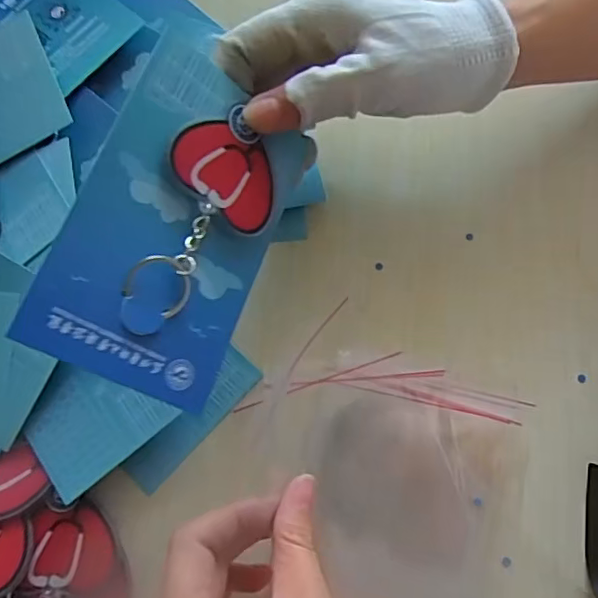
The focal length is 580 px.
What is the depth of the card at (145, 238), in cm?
22.9
